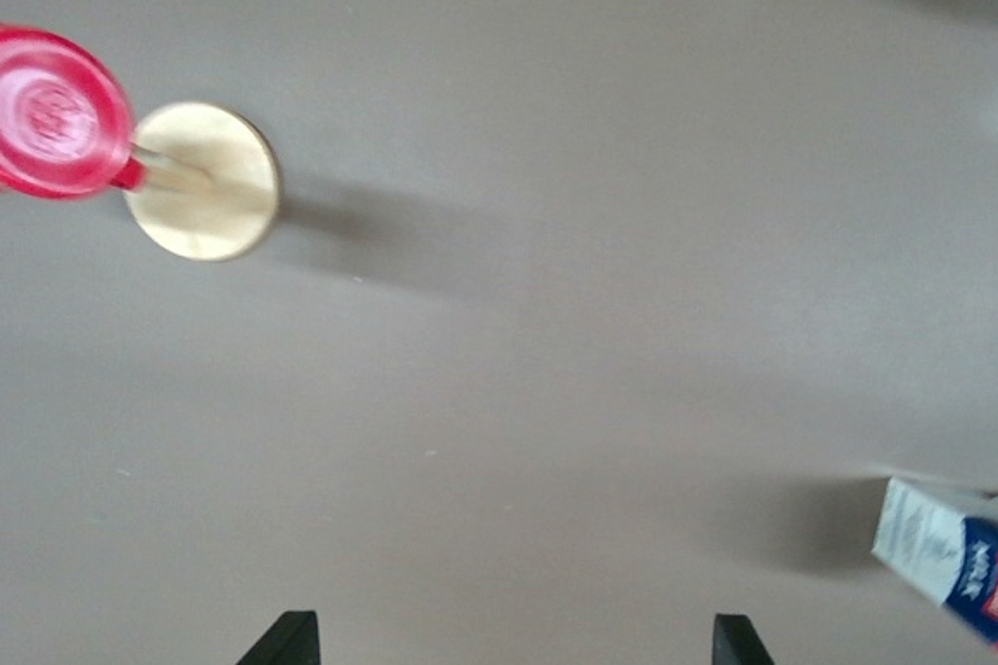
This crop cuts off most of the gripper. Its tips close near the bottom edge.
how far sideways is the milk at (985, 569) from the tool tip
Answer in a sentence.
The off-center distance of the milk at (985, 569) from the gripper centerline is 12 inches right.
Find the depth of the milk at (985, 569). Answer in a sentence.
The z-distance from the camera to the milk at (985, 569) is 18 inches.
